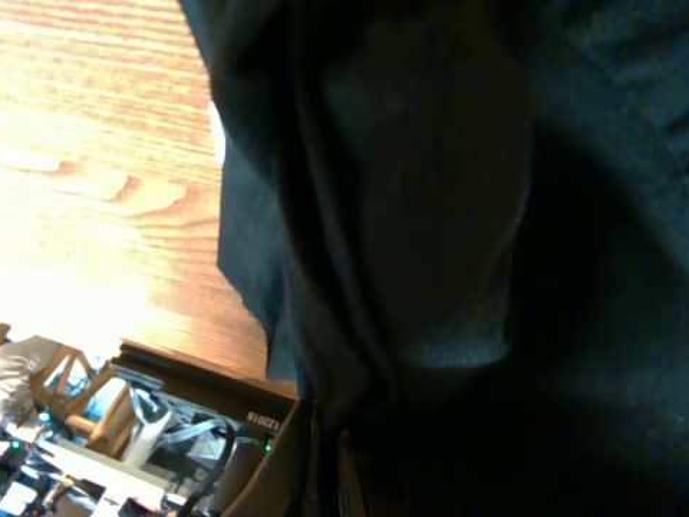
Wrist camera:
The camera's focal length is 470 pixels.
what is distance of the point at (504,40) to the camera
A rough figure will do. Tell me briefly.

Looks like 0.11 meters.

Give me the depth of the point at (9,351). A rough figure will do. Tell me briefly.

Around 1.71 meters.

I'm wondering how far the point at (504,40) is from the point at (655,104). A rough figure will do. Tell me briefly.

About 0.04 meters.

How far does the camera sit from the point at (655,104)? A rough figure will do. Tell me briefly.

The point at (655,104) sits about 0.11 meters away.

